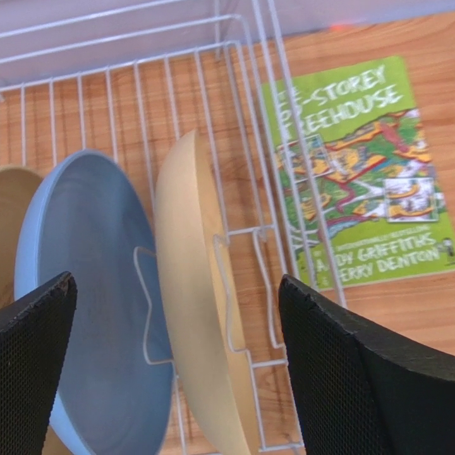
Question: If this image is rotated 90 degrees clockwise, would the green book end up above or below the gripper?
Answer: Below.

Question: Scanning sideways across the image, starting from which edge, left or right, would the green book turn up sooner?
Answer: Right.

